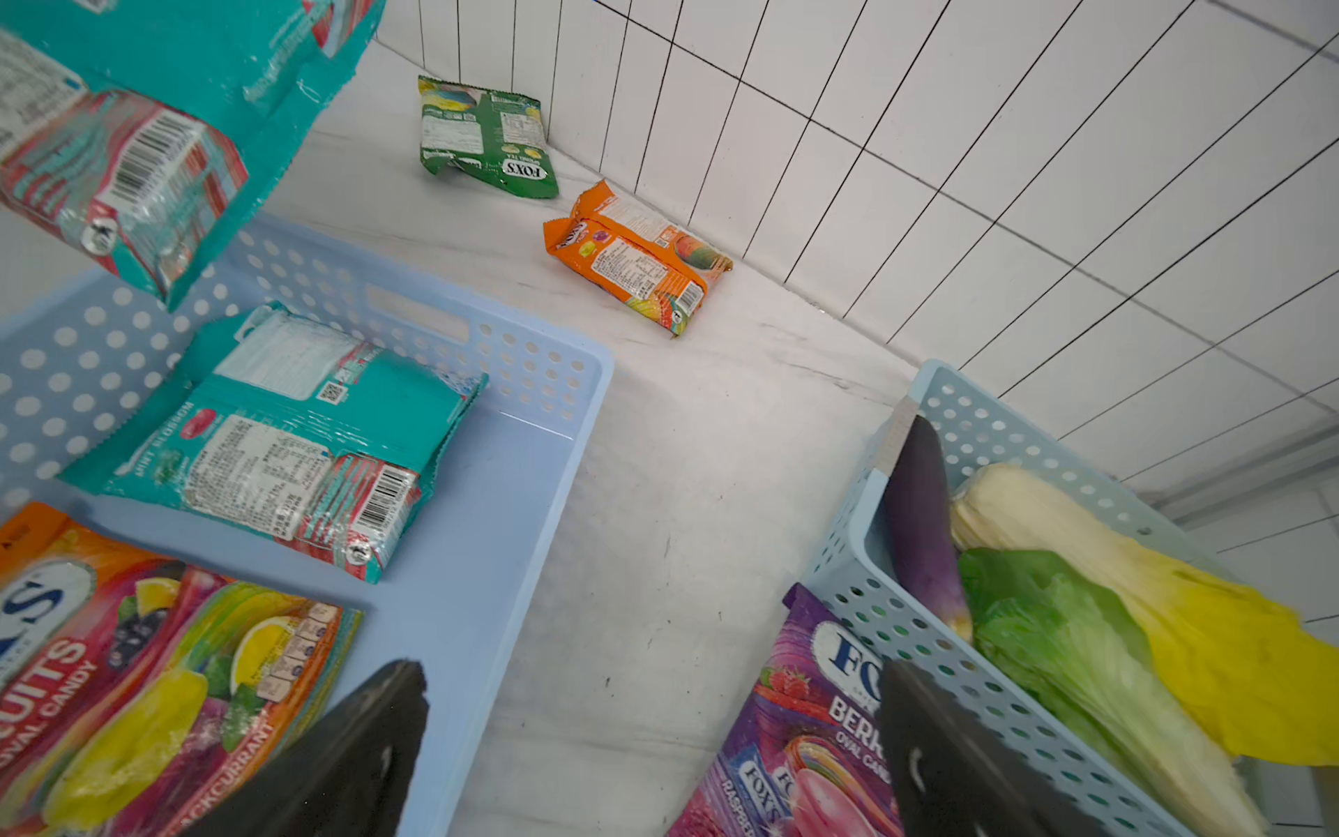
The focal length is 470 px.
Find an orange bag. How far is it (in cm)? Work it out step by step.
Location: (616, 242)
Endpoints: (571, 214), (703, 297)
Size in the image = sqrt((703 - 571)^2 + (297 - 214)^2) = 156 px
Real size ≈ 15.1 cm
Depth = focal length * real size / size in the image = 470 * 15.1 / 156 = 45.5 cm
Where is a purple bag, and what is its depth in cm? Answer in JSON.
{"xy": [797, 774], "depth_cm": 24.5}
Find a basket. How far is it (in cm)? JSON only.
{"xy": [527, 457], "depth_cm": 32.2}
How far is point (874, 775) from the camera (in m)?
0.248
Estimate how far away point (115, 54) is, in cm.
17.5
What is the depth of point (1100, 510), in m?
0.357
